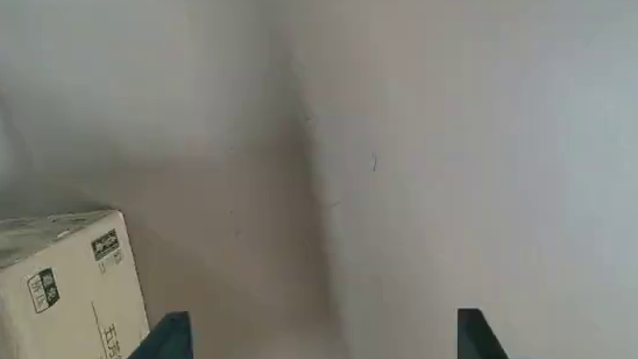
Operator: Is the box at (63,318) positioned to the left or right of the gripper in this frame? Answer in a sentence.
Robot: With the gripper as reference, the box at (63,318) sits to the left.
Operator: How far ahead along the tool axis is the box at (63,318) from the TCP? [millimetres] Answer in a sentence.
Robot: The box at (63,318) lies ahead of the gripper tips, along the gripper axis, by 289 millimetres.
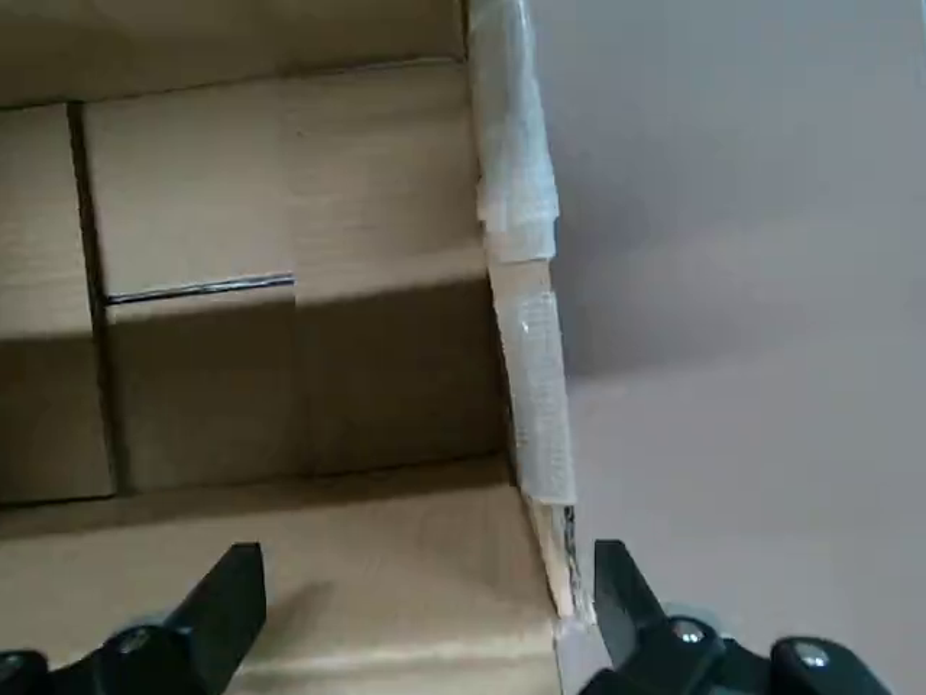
Operator: Is the box at (281,325) positioned to the left or right of the gripper in this frame? Answer in a sentence.
Robot: With the gripper as reference, the box at (281,325) sits to the left.
Operator: How far ahead along the tool axis is the box at (281,325) from the TCP? [millimetres] Answer in a sentence.
Robot: The box at (281,325) lies ahead of the gripper tips, along the gripper axis, by 166 millimetres.
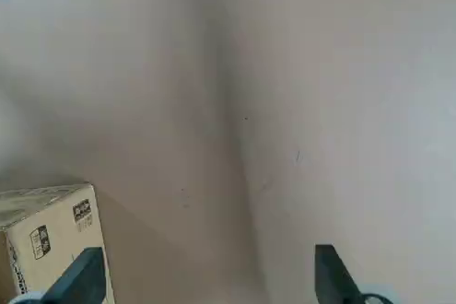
Operator: Is the box at (6,245) positioned to the left or right of the gripper in this frame? Answer in a sentence.
Robot: With the gripper as reference, the box at (6,245) sits to the left.
Operator: How far ahead along the tool axis is the box at (6,245) from the TCP? [millimetres] Answer in a sentence.
Robot: The box at (6,245) lies ahead of the gripper tips, along the gripper axis, by 230 millimetres.
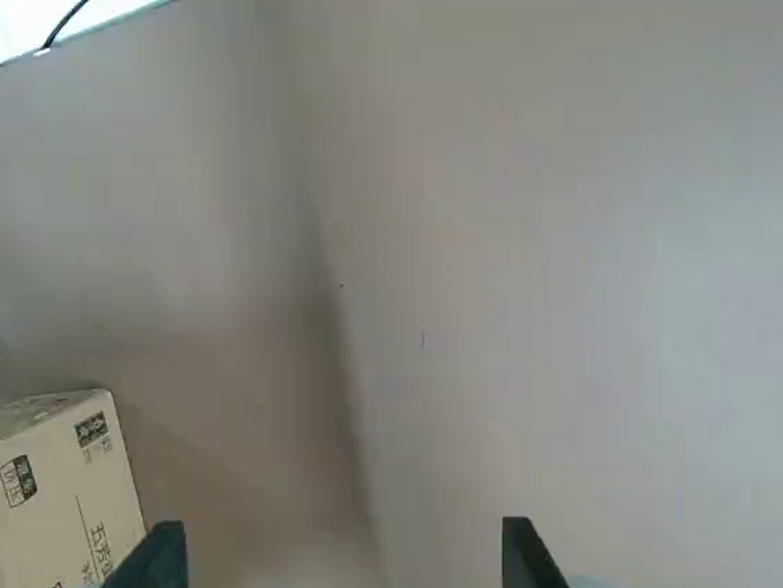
Operator: Is the box at (36,505) positioned to the left or right of the gripper in this frame? Answer in a sentence.
Robot: With the gripper as reference, the box at (36,505) sits to the left.
Operator: How far ahead along the tool axis is the box at (36,505) from the TCP? [millimetres] Answer in a sentence.
Robot: The box at (36,505) lies ahead of the gripper tips, along the gripper axis, by 281 millimetres.
